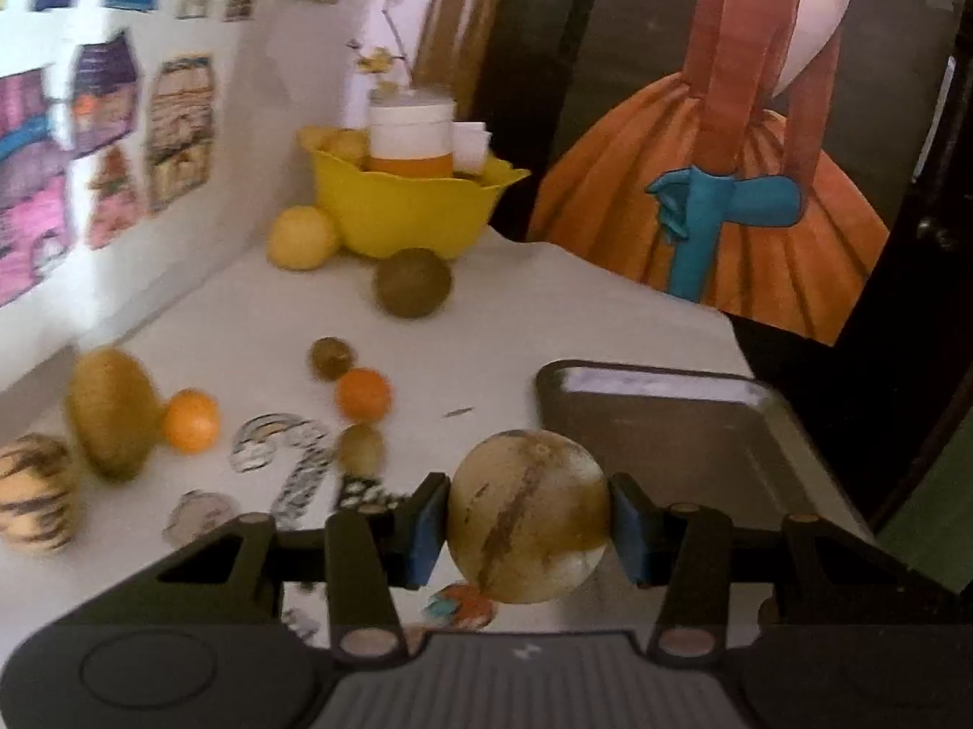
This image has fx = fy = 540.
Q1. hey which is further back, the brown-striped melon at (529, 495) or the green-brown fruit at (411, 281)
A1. My answer is the green-brown fruit.

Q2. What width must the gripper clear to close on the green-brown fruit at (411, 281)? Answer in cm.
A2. About 6.1cm across.

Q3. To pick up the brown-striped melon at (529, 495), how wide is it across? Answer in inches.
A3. I'd put it at 1.5in.

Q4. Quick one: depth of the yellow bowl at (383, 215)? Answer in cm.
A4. It's about 43.2cm away.

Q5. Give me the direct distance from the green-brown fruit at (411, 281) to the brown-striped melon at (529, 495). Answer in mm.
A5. My estimate is 306mm.

